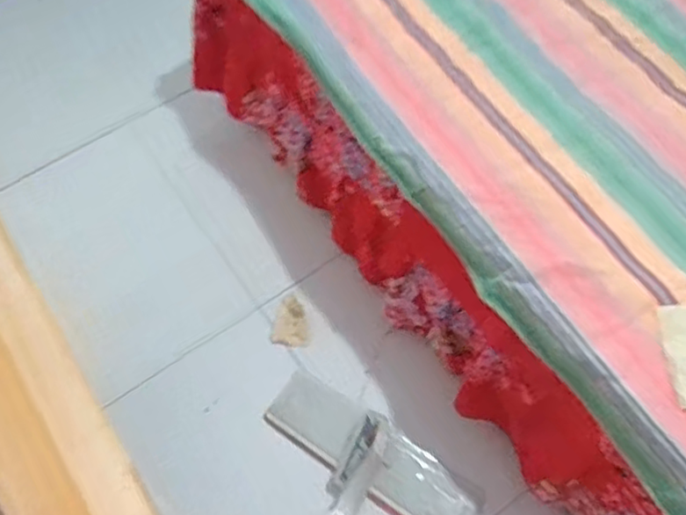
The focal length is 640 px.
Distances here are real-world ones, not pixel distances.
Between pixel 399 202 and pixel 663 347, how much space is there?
434mm

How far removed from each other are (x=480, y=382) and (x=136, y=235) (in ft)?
2.80

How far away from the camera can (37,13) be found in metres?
1.71

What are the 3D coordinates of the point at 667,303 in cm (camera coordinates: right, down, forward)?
(42.2, 6.0, 82.5)

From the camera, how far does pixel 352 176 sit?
113.7 centimetres

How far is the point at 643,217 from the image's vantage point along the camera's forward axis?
0.89 m

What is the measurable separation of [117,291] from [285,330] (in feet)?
1.23

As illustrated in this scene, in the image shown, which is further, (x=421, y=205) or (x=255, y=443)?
(x=255, y=443)

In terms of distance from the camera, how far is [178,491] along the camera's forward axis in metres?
1.23

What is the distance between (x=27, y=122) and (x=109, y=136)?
0.23 metres

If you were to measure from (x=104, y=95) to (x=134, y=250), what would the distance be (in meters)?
0.63

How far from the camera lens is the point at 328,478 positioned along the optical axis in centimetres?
119.7

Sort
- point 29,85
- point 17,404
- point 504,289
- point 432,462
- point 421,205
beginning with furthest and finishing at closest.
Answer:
point 29,85, point 432,462, point 421,205, point 504,289, point 17,404

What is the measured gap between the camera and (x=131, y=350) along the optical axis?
129.1cm

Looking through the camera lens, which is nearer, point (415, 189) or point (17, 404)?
point (17, 404)

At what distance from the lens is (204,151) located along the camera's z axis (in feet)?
5.15

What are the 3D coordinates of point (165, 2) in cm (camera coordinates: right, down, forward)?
(-48.5, -69.8, 174.0)

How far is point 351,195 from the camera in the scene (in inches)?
46.16

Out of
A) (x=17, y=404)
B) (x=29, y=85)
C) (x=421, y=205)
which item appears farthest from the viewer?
(x=29, y=85)

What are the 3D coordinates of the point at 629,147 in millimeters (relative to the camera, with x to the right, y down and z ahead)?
(417, -161, 927)

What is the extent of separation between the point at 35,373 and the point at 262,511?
0.63m

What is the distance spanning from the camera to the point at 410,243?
1.07m
